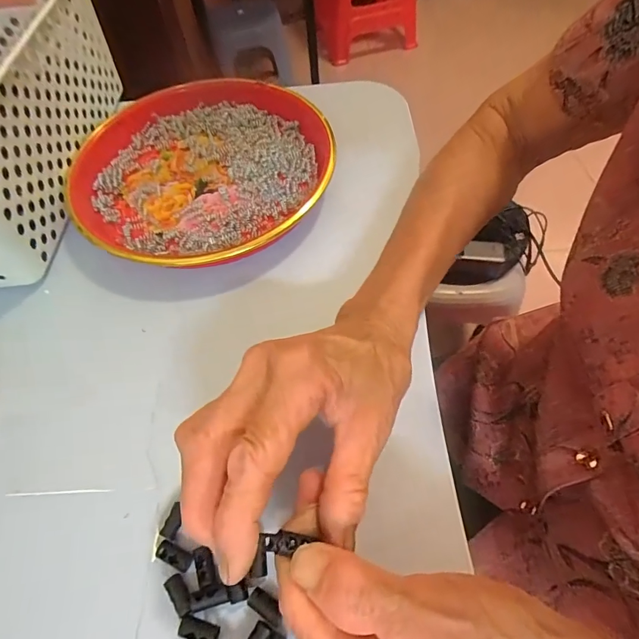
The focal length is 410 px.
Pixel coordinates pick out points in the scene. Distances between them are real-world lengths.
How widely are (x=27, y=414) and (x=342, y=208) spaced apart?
0.271 m

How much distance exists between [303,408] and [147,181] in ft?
0.969

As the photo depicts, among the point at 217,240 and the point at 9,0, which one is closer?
the point at 217,240

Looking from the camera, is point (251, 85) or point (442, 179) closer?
point (442, 179)

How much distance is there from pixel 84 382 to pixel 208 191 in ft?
0.605

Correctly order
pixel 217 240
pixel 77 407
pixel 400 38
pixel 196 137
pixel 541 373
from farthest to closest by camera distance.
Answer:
pixel 400 38
pixel 196 137
pixel 541 373
pixel 217 240
pixel 77 407

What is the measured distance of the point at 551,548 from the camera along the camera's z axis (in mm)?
300

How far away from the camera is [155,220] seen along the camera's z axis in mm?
340

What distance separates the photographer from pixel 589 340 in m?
0.245

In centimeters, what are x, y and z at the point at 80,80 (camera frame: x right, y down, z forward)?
(-21.5, -21.5, 36.7)

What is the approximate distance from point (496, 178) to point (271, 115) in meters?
0.224

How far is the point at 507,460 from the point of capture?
1.107ft

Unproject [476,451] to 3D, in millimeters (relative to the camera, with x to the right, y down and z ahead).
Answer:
(129, 109, 335)

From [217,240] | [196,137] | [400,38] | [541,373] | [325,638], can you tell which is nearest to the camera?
[325,638]

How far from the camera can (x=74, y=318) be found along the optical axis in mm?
305

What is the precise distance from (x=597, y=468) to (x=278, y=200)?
0.303 metres

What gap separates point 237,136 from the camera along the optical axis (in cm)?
38.3

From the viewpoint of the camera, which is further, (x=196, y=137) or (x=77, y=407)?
(x=196, y=137)

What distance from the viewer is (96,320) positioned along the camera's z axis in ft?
0.993

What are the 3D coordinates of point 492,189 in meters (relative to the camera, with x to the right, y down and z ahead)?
(0.124, -0.093, 0.291)

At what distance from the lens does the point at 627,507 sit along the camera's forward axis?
0.251m

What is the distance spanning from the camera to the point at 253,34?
1.631 metres
